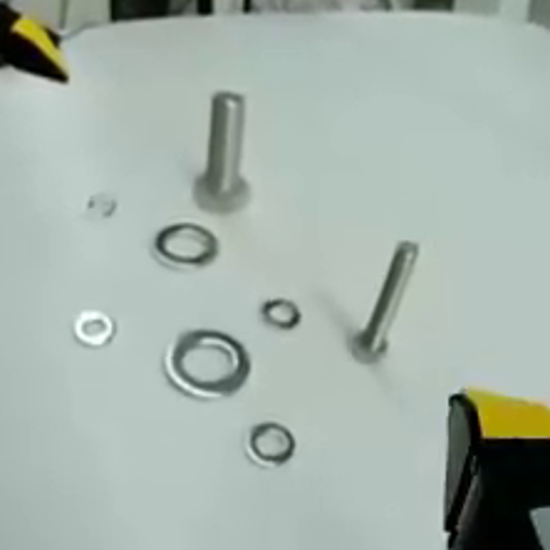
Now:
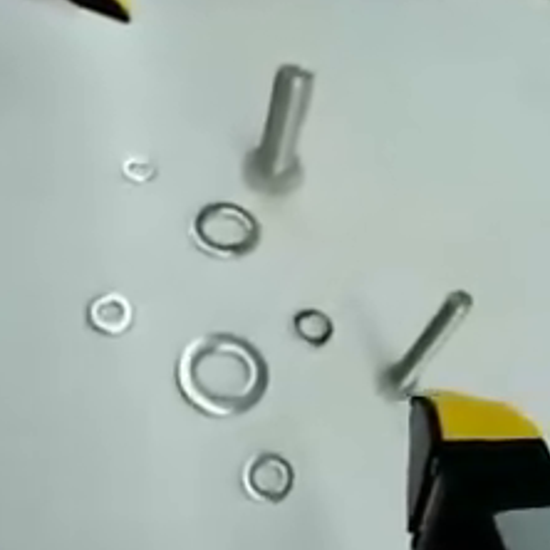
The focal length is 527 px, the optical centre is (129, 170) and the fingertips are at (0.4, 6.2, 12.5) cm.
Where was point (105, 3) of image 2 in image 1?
[45, 67]
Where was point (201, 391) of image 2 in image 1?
[190, 380]
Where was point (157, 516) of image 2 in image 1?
[171, 493]
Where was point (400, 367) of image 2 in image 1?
[367, 332]
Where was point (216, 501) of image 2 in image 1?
[222, 469]
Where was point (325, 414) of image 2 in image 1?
[309, 384]
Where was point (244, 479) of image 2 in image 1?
[246, 447]
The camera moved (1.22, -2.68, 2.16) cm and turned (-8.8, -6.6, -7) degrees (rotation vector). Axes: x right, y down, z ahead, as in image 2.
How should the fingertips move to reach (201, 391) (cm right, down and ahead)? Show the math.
Same point in image 1: (190, 380)
Lens distortion: large, but it mostly cancels out here
Corrected for the turn = (190, 380) rotated by (8.8, 6.6, 7) degrees = (227, 303)
Shift in y = 303 − 391 = -88 px
Pixels from centre = 303 − 170 = 133 px
Depth = (focal length × move down − pixels from centre × move ahead) ÷ shift = (527 × (-2.68) − 133 × 2.16) ÷ (-88) = (-1412.36 − 287.28) ÷ (-88) = -1699.64 ÷ (-88) = 19.3 cm
Right of the camera ≈ 2.9 cm
Down from the camera ≈ 8.7 cm
Offset = (right, down, depth) − fingertips = (2.9, 8.7, 19.3) − (0.4, 6.2, 12.5) = (2.5, 2.5, 6.8) cm
Between the fingers? no
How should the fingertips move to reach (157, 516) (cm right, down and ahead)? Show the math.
Same point in image 1: (171, 493)
Lens distortion: too large to triangulate
Depth by eye ≈ 15.1 cm
Right of the camera ≈ 1.0 cm
Down from the camera ≈ 11.8 cm
Offset = (right, down, depth) − fingertips = (1.0, 11.8, 15.1) − (0.4, 6.2, 12.5) = (0.6, 5.6, 2.6) cm
Between the fingers? no
